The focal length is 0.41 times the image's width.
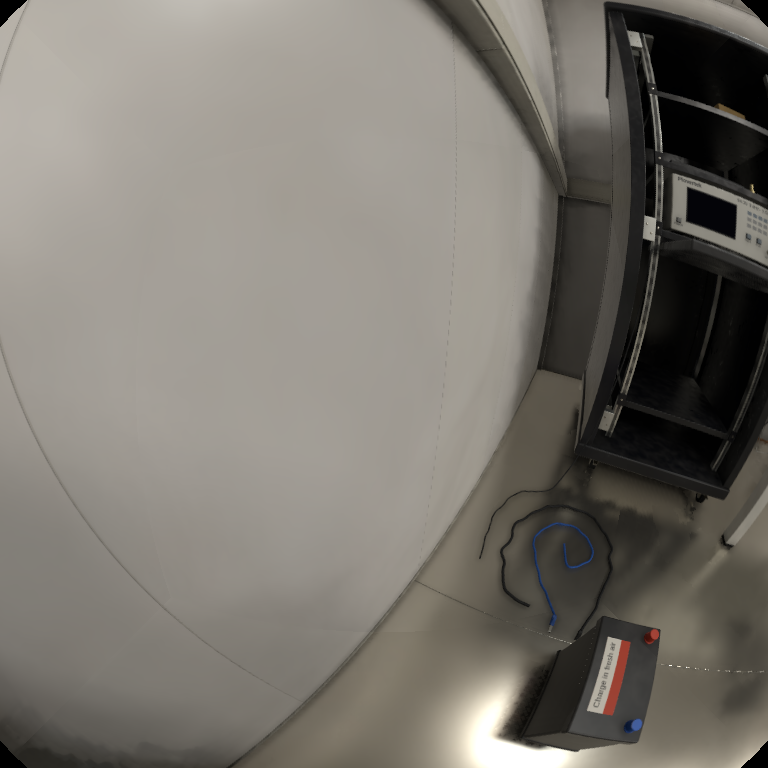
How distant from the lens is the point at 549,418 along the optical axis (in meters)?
1.298

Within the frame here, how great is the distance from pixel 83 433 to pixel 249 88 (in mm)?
194

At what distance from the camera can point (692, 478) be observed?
67.5cm

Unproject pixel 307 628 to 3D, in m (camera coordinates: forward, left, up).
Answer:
(0.309, 0.097, -0.310)

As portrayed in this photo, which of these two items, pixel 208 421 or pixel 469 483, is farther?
pixel 469 483

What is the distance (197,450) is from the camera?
15.5 centimetres

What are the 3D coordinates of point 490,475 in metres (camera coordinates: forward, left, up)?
(0.993, -0.358, -0.308)

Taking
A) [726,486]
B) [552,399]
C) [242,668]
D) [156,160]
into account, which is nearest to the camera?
[156,160]

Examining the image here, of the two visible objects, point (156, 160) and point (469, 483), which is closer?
point (156, 160)

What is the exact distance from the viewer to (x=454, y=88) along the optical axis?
0.858ft

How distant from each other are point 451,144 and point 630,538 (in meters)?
1.079

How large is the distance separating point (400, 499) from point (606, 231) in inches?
68.73

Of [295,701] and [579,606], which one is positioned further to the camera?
[579,606]

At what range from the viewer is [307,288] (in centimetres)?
19.5

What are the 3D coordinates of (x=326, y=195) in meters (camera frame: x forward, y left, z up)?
(0.181, 0.038, 0.125)

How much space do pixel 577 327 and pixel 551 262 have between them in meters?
0.430

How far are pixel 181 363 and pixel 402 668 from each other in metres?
0.682

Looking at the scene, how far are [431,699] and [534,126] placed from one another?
1282 millimetres

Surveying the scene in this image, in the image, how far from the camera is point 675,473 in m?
0.715

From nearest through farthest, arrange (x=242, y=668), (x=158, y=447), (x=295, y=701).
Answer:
1. (x=158, y=447)
2. (x=242, y=668)
3. (x=295, y=701)

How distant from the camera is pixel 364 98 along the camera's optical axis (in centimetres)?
17.1

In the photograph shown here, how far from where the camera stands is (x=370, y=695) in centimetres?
40.0

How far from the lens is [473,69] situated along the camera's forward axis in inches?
11.18
